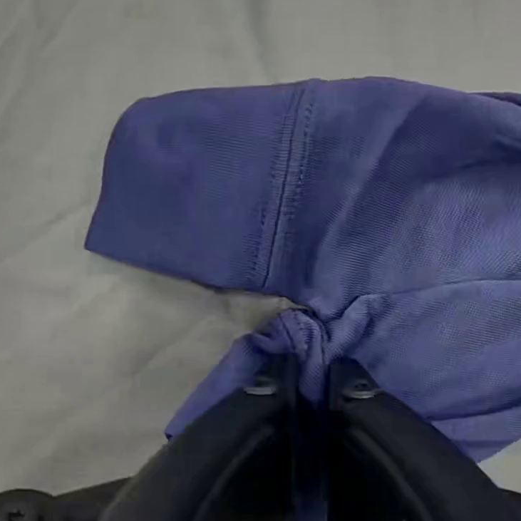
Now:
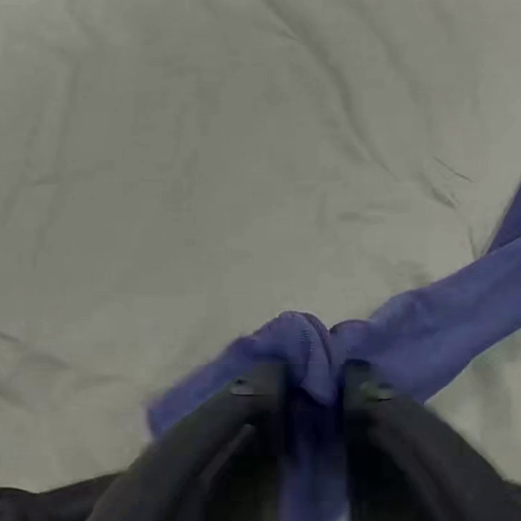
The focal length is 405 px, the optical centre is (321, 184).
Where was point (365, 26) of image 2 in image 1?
out of view
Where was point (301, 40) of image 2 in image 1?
out of view
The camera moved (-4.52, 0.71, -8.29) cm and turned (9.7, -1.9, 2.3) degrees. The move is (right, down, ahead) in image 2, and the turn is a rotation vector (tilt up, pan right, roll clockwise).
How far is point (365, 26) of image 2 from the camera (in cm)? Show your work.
In image 1: out of view, so can't triangulate
Depth ≈ 28.9 cm
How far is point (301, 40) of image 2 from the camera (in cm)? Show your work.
In image 1: out of view, so can't triangulate
Depth ≈ 27.0 cm
